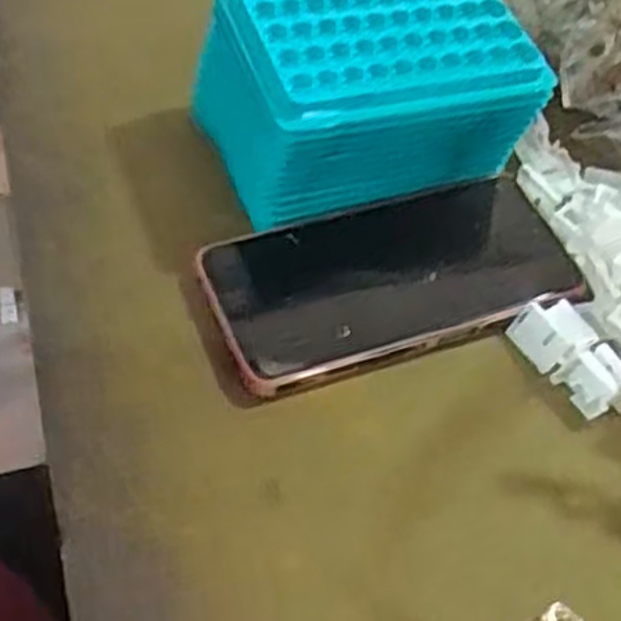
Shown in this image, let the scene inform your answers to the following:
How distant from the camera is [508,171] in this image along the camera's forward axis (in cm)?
44.6

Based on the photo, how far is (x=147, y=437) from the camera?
0.35m

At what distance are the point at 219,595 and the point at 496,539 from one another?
0.11 m

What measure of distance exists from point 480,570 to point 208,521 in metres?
0.10

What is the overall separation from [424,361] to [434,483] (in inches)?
2.32

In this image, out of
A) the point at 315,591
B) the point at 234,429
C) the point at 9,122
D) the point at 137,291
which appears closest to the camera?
the point at 315,591

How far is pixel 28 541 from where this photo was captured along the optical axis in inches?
18.89

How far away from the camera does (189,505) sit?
340 millimetres

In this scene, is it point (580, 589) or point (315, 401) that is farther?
point (315, 401)

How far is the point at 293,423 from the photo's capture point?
36.3cm

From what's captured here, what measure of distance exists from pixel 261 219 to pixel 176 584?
0.16m

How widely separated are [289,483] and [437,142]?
0.546 ft

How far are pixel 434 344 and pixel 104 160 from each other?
0.19 meters

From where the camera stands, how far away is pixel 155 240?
0.41m

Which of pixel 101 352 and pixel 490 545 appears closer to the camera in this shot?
pixel 490 545

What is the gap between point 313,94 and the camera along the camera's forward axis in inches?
14.68

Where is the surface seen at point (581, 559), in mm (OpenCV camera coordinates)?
(105, 96, 344)

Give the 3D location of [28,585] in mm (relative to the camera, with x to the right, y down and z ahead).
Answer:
(-150, 146, 471)

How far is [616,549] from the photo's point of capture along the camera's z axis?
34.9cm

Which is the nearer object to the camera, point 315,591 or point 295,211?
point 315,591

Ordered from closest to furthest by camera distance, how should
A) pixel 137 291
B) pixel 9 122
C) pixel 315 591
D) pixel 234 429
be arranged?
pixel 315 591 → pixel 234 429 → pixel 137 291 → pixel 9 122

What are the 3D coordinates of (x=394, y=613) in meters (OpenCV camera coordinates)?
(0.030, 0.110, 0.320)

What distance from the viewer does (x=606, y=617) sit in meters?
0.33
